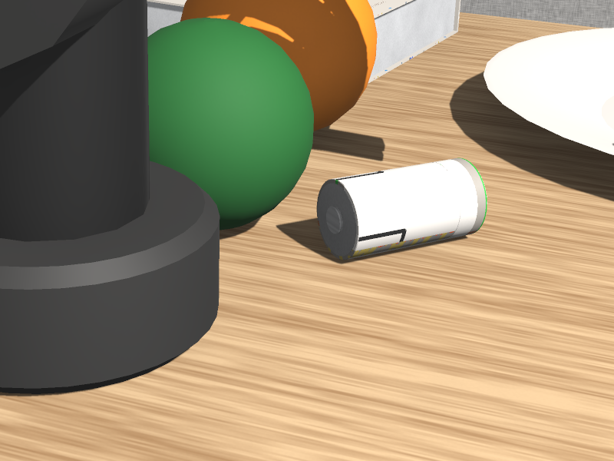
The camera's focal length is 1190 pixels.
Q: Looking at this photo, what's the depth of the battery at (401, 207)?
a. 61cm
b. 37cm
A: b. 37cm
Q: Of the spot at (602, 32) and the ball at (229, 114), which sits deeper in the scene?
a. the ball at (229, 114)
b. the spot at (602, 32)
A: b. the spot at (602, 32)
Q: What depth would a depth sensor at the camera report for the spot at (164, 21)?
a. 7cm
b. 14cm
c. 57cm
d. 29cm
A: c. 57cm
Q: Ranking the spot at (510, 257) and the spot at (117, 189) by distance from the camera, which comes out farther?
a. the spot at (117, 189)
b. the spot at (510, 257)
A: b. the spot at (510, 257)
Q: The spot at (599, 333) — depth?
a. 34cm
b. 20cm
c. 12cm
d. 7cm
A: a. 34cm
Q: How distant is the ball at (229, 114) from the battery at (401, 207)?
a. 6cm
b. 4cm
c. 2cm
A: a. 6cm
